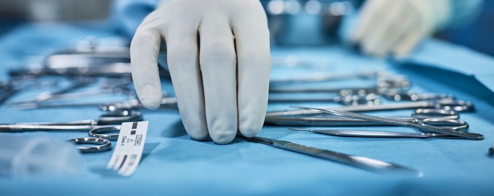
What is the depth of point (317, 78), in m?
0.539
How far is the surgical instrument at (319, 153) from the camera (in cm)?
32.6
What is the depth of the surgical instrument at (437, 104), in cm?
42.2
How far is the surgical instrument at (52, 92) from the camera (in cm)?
48.1
